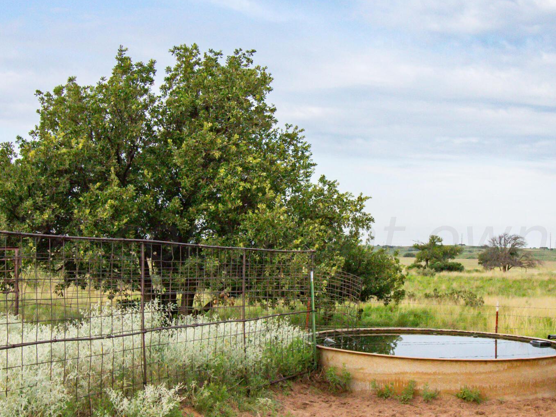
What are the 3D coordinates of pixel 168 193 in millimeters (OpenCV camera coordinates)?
(-2057, -275, 12963)

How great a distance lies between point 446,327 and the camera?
13.1 meters

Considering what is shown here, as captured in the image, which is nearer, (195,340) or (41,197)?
(195,340)

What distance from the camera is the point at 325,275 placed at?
11955mm

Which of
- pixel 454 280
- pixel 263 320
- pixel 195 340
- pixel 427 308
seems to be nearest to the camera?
pixel 195 340

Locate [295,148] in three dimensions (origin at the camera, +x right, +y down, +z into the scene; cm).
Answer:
(41, -124, 1367)

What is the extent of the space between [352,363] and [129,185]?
17.5 ft

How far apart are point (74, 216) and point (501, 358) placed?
25.1 ft

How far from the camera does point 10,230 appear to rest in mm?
12132

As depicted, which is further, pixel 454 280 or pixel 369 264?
pixel 454 280

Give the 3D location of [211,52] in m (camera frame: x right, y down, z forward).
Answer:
(-1.32, -3.22, 13.94)

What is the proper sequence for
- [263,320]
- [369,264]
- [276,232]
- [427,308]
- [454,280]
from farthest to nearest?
[454,280] → [427,308] → [369,264] → [276,232] → [263,320]

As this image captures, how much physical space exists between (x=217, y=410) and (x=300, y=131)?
789cm

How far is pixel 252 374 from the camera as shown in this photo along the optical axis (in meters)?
8.36

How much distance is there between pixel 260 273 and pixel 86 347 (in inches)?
179

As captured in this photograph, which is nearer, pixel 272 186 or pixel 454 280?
pixel 272 186

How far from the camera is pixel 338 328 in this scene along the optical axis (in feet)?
38.5

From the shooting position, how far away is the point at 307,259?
449 inches

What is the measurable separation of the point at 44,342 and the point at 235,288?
5.05 meters

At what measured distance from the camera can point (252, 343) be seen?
8.96 metres

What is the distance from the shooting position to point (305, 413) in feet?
25.6

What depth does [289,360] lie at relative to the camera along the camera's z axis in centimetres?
922

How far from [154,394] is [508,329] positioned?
29.5 ft
